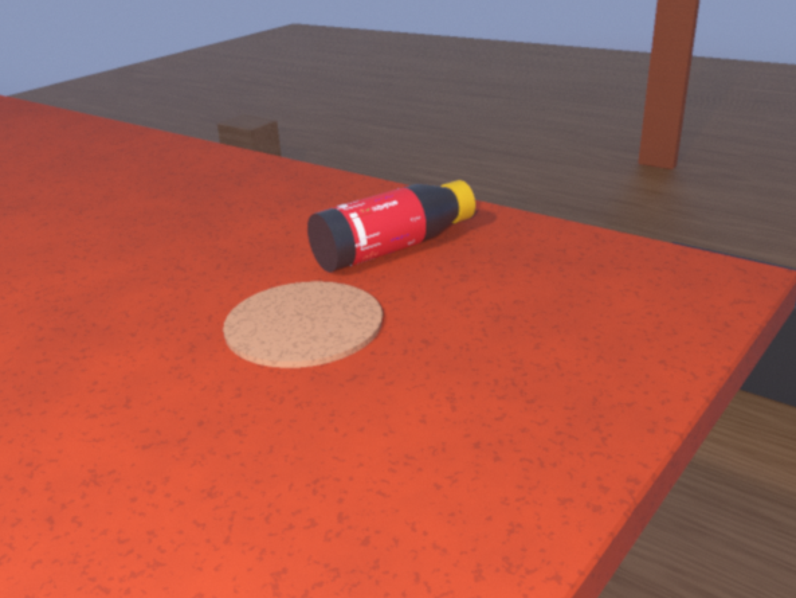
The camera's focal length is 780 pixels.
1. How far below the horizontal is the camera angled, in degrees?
29 deg
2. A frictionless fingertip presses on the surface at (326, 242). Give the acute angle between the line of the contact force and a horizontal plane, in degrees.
1 deg
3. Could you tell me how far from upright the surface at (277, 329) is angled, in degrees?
90 deg
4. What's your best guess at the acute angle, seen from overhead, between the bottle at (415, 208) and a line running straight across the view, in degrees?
34 deg
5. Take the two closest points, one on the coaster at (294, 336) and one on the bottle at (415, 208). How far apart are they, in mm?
13 millimetres
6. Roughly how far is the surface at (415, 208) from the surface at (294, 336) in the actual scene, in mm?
144 millimetres
